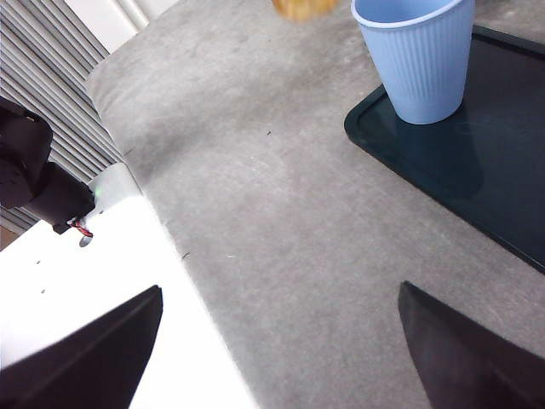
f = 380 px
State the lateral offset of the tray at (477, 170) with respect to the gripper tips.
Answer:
14.6 cm right
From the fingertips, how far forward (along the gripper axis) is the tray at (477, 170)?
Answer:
17.0 cm
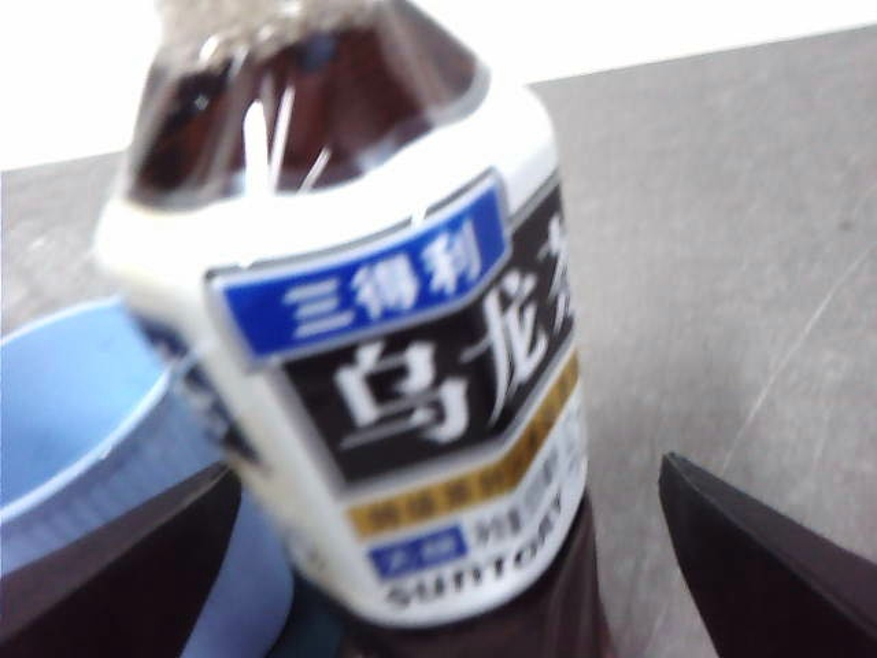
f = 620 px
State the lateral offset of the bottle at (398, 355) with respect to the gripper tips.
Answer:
0.7 cm left
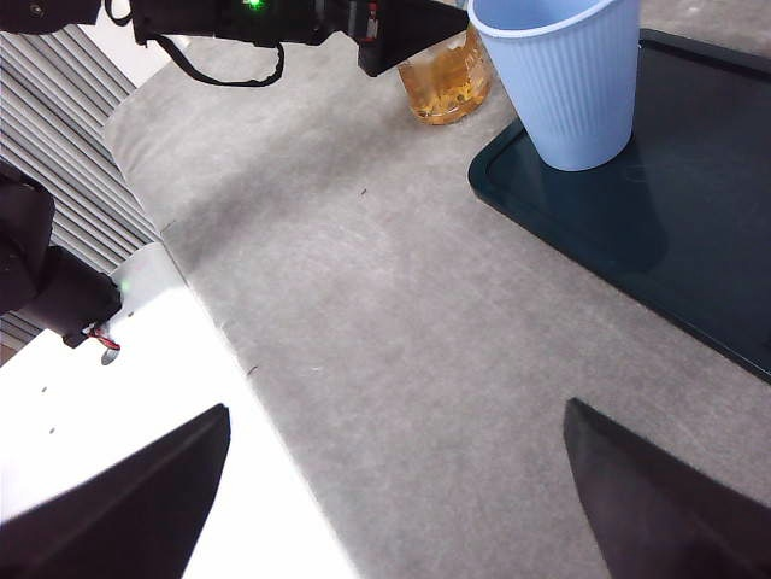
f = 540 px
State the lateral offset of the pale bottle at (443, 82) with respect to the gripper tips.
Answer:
3.4 cm right
